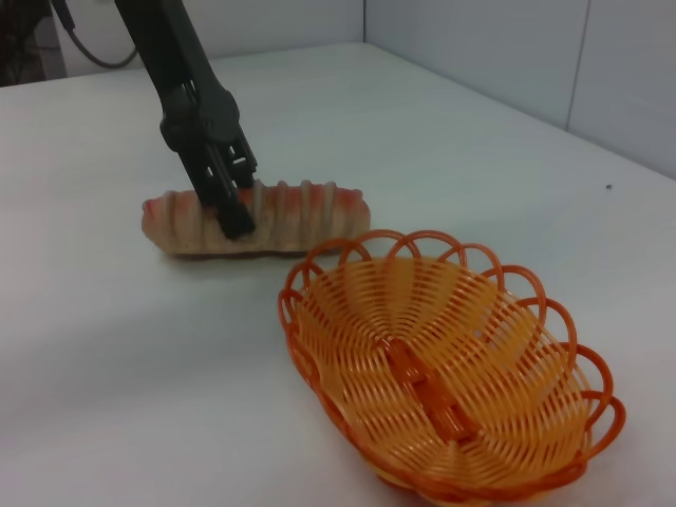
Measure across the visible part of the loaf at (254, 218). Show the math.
Actual span ≈ 14.4 cm
Edge pixels: (141, 223), (369, 213)
Span in the image = sqrt((369 - 141)^2 + (223 - 213)^2) = 228 px
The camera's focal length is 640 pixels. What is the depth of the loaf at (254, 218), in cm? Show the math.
Distance = focal length * actual span / span in the image = 640 * 14.4 / 228 = 40.4 cm
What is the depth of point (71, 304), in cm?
37.9
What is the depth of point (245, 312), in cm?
37.0
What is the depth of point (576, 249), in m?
0.42
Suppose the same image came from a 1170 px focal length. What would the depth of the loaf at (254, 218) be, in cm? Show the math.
Distance = focal length * actual span / span in the image = 1170 * 14.4 / 228 = 73.9 cm
